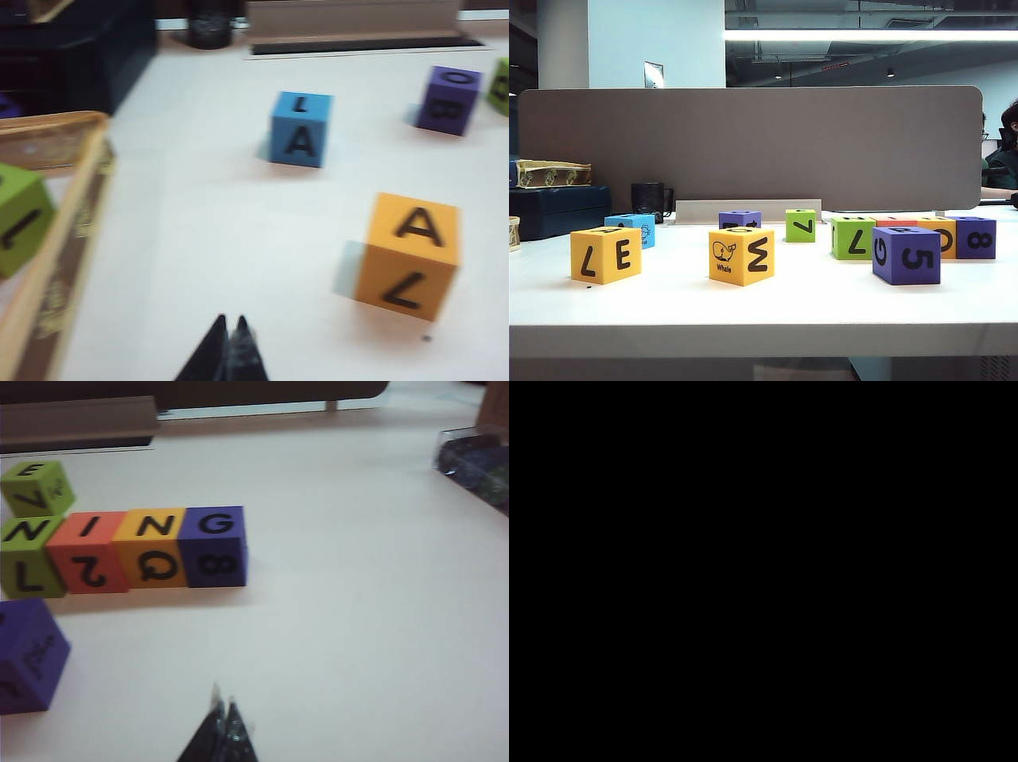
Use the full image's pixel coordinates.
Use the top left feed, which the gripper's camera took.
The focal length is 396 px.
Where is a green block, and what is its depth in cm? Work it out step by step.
Pixel: (8, 220)
Opposite edges: (18, 167), (18, 269)
Size in the image = 269 - 167 = 102 px
True size ~ 6.8 cm
Depth = focal length * true size / size in the image = 396 * 6.8 / 102 = 26.4 cm
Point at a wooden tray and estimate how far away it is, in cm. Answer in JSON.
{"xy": [60, 214], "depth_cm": 24.4}
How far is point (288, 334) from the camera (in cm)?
23.2
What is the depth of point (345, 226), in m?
0.30
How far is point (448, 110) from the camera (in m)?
0.40
